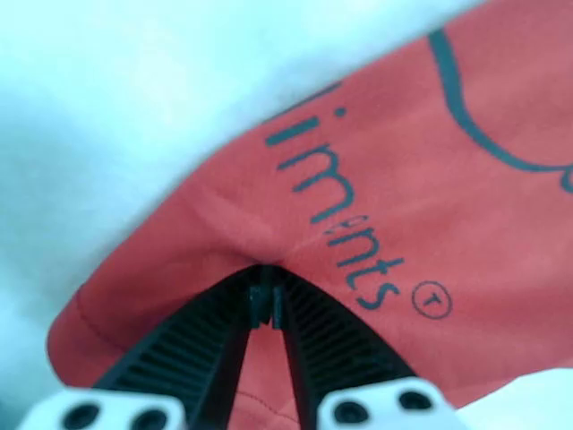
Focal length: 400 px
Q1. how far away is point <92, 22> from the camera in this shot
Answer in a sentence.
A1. The camera is separated from point <92, 22> by 9.8 cm.

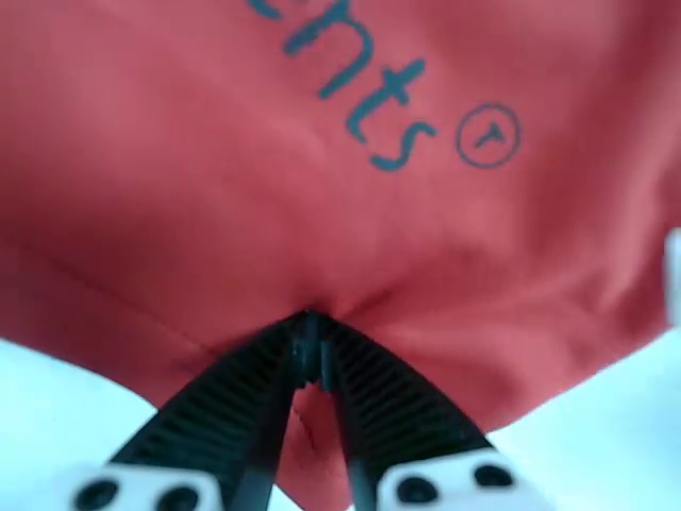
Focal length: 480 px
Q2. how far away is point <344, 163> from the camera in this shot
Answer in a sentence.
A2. The camera is separated from point <344, 163> by 11.5 cm.

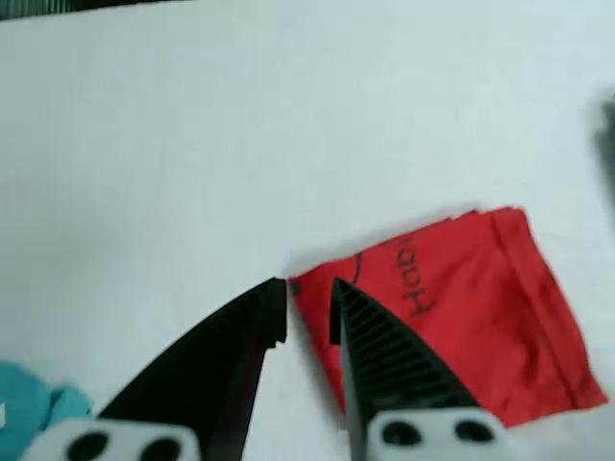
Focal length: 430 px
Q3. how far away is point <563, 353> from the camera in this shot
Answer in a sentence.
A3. The camera is separated from point <563, 353> by 29.7 cm.

